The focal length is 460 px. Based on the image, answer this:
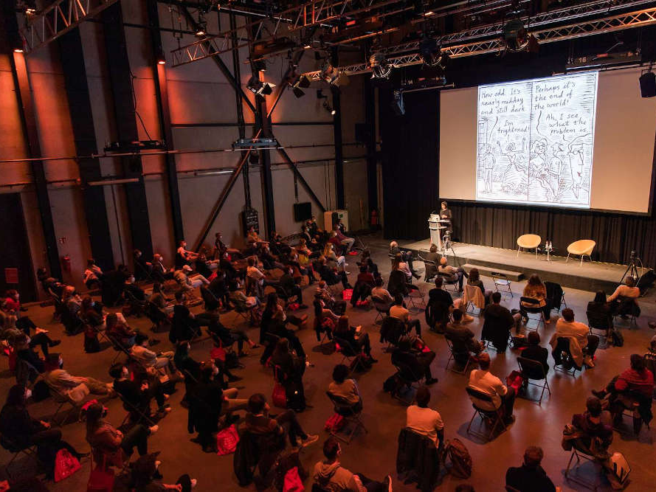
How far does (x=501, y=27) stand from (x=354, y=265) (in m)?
6.68

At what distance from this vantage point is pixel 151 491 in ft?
12.3

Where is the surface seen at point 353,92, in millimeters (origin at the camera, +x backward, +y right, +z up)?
(-16655, 932, 5506)

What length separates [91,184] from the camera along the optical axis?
11.2 meters

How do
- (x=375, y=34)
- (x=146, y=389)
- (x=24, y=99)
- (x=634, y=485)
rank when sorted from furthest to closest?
(x=24, y=99), (x=375, y=34), (x=146, y=389), (x=634, y=485)

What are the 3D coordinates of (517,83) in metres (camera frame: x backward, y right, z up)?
(-11.63, 4.79, 4.10)

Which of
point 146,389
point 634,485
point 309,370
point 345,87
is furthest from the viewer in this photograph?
point 345,87

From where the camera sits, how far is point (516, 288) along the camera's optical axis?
1042cm

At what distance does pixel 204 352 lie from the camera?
7832 millimetres

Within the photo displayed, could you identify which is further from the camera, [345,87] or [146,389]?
[345,87]

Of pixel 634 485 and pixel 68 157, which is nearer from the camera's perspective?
pixel 634 485

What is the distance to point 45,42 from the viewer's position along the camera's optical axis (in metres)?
8.35

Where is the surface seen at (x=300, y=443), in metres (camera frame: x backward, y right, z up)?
(-5.21, -0.30, -2.21)

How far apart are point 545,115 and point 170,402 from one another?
10.3 m

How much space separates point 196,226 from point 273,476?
9688mm

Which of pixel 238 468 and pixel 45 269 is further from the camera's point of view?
pixel 45 269

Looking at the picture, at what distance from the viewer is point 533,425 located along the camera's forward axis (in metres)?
5.37

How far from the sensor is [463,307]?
8.16 meters

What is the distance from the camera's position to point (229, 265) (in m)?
10.2

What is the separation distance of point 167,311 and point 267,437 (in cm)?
483

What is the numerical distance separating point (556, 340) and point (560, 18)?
19.4 ft

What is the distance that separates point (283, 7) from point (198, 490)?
10973 mm

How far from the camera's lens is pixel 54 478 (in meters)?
4.96
